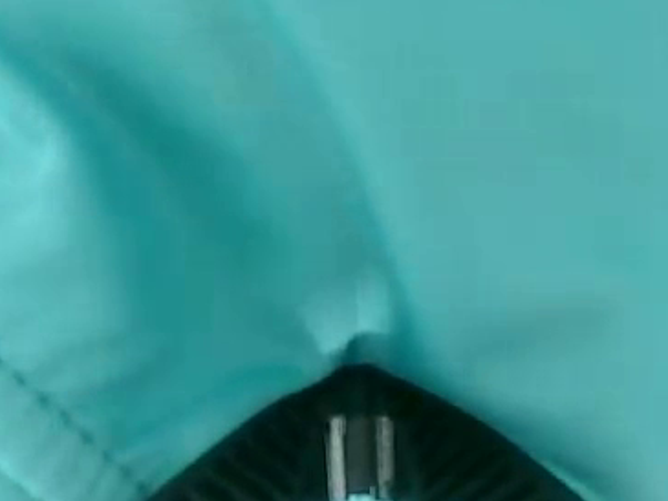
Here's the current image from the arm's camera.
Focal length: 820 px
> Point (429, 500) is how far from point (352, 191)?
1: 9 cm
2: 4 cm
2
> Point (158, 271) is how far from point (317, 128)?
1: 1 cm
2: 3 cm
2
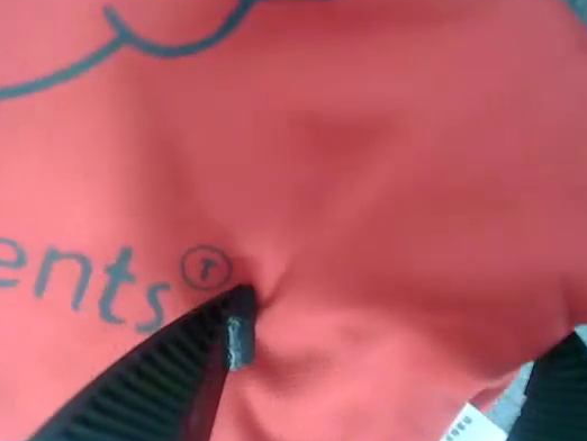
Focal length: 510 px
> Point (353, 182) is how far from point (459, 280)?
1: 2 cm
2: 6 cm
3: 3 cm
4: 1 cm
3
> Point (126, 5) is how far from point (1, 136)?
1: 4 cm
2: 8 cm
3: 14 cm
1
